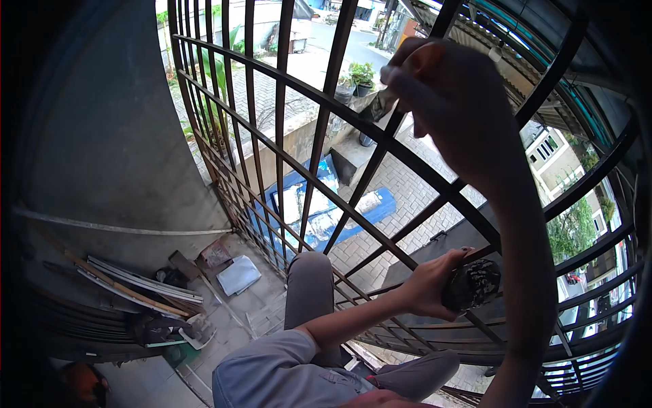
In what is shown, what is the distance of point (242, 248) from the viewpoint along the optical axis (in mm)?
1913

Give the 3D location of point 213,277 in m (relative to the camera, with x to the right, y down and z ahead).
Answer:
(-1.124, 0.671, 1.680)

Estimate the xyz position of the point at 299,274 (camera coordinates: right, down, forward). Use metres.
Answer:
(-0.092, 0.192, 0.568)

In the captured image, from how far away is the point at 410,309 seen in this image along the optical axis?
33.5 cm

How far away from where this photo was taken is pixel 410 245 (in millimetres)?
2581

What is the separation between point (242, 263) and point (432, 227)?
2508 mm

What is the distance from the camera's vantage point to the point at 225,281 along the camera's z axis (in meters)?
1.643

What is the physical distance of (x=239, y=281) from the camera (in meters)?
1.688

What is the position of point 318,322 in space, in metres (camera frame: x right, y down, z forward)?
(-0.029, 0.257, 0.418)

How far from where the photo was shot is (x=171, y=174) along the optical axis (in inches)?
37.58

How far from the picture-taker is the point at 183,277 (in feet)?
4.529

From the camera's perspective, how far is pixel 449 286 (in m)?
0.296

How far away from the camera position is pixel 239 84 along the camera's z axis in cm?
331.3
